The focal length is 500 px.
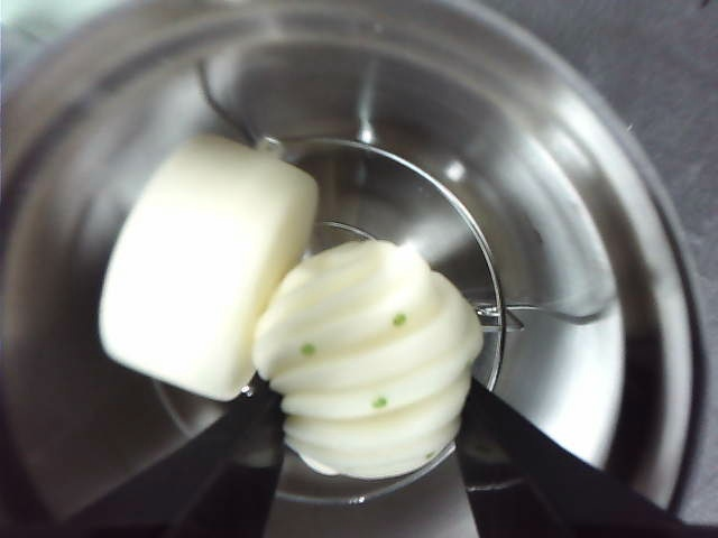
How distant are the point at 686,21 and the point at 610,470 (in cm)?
18.6

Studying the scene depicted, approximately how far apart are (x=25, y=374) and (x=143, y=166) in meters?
0.08

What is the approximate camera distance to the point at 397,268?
0.11 m

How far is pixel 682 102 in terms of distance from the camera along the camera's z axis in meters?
0.22

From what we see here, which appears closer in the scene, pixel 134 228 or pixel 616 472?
pixel 134 228

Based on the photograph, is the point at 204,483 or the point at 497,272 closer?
the point at 204,483

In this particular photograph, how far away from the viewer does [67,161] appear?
0.522 feet

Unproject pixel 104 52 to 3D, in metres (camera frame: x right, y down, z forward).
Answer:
(-0.077, -0.063, 0.149)

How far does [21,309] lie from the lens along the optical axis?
0.16m

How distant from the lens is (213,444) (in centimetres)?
8.7

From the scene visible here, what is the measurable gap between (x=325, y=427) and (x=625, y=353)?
12.9 cm

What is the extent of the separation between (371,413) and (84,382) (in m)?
0.13

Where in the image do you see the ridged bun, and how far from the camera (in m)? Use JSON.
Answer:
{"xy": [370, 353], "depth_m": 0.106}

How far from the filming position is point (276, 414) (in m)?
0.11

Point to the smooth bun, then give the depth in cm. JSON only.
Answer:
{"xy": [202, 263], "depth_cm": 11.1}

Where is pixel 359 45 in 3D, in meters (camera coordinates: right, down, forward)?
(-0.003, -0.076, 0.173)

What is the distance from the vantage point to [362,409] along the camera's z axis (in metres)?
0.11

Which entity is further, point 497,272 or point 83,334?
point 497,272

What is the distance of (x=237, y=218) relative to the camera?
114mm
